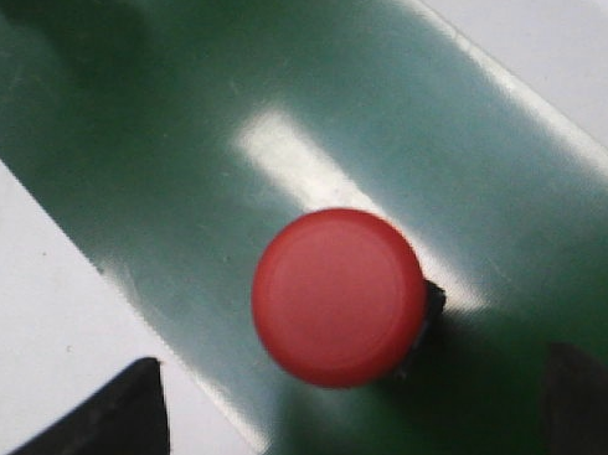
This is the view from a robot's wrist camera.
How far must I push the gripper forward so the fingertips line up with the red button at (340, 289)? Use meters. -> Still 0.022 m.
